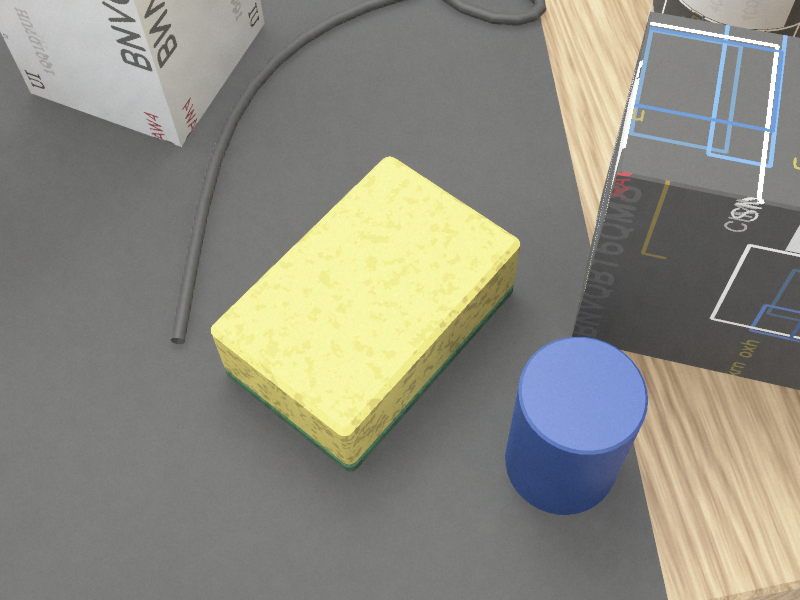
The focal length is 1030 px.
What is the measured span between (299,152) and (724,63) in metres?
0.18

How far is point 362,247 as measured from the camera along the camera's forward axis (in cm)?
35.0

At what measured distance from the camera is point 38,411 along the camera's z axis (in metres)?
0.36

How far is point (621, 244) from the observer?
1.022 ft

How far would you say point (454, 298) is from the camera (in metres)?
0.34

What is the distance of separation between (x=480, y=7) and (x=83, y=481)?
25.4 centimetres

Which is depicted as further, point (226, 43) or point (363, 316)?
point (226, 43)

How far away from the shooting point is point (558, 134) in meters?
0.42

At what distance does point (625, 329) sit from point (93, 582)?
0.20m

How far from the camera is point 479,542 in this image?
1.099ft

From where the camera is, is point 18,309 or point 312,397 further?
point 18,309

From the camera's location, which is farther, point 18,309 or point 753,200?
point 18,309

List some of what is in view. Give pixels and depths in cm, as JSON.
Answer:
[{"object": "sponge", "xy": [367, 310], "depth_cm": 33.8}]

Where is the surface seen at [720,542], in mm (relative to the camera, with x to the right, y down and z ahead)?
(104, 78, 334)

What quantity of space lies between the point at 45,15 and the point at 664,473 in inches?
10.75

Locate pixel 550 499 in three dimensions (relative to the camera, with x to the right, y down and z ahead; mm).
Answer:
(48, 63, 328)

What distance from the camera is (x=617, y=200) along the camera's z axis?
11.56 inches

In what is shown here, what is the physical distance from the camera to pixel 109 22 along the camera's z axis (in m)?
0.36
